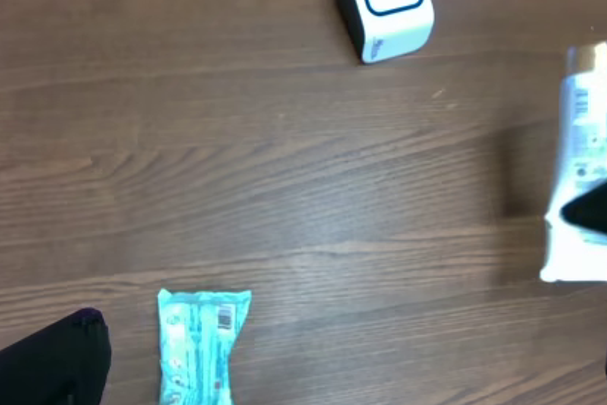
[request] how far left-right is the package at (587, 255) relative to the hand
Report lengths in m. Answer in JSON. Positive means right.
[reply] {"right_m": 0.214}
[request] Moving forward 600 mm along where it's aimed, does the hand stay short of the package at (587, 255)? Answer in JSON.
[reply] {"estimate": false}
